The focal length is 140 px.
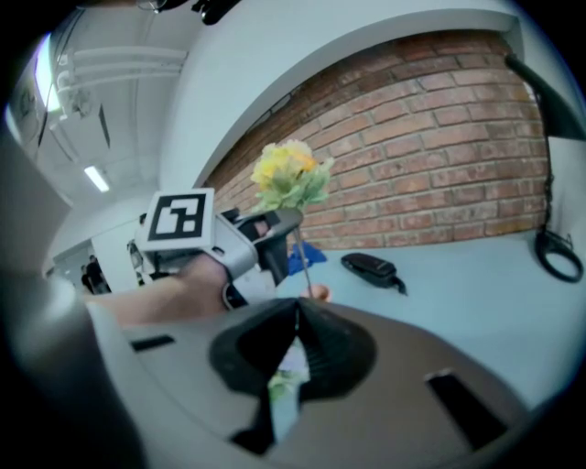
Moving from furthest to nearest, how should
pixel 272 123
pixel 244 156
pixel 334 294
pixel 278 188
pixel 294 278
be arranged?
pixel 244 156
pixel 272 123
pixel 294 278
pixel 334 294
pixel 278 188

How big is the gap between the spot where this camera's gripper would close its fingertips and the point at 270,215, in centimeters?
9.1

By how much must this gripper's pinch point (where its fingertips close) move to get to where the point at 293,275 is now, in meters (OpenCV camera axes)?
(-0.002, 0.113, 0.376)

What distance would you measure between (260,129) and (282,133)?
0.148 m

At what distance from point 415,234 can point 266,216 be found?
1.560ft

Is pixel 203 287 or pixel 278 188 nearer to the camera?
pixel 203 287

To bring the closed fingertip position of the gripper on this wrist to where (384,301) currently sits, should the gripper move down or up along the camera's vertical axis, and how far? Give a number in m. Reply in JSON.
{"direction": "down", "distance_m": 0.103}

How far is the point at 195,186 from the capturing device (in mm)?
1030

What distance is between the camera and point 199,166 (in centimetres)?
80.8

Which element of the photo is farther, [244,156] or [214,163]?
[214,163]

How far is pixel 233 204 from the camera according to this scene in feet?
3.065

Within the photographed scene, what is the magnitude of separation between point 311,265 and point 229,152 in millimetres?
844

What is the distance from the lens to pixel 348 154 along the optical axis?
1.358 feet

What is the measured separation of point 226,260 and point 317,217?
49.8 centimetres

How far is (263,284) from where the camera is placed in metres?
0.128

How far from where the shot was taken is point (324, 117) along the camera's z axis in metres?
0.406

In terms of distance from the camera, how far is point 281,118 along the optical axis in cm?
49.7

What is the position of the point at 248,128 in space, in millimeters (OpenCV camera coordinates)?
(-242, -514, 586)

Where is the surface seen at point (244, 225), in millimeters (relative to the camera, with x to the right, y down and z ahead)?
(-56, -4, 144)

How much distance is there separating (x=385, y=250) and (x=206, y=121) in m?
1.124

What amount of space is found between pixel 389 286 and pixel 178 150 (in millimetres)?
1925

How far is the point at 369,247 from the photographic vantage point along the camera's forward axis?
18.88 inches

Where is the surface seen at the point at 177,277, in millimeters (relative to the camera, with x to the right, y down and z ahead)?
(-104, 42, 95)

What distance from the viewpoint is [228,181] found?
0.878 m

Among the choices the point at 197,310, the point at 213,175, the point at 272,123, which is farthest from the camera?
the point at 213,175

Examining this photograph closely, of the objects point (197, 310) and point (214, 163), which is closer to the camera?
point (197, 310)

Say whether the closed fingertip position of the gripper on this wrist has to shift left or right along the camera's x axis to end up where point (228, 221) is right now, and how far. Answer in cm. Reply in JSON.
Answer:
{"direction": "left", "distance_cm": 6.0}
